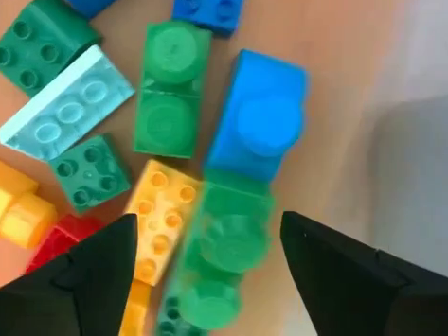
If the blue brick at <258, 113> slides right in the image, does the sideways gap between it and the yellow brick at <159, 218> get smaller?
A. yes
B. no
B
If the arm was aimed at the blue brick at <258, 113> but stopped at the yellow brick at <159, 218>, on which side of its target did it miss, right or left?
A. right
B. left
B
